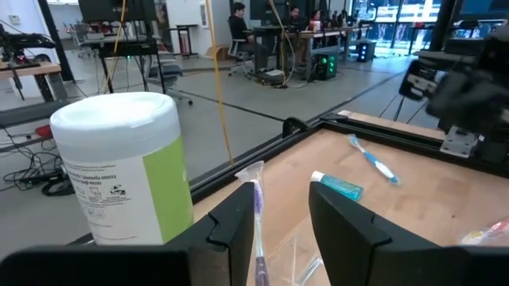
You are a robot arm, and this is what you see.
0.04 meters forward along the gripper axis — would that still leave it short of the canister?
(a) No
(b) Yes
(b) Yes
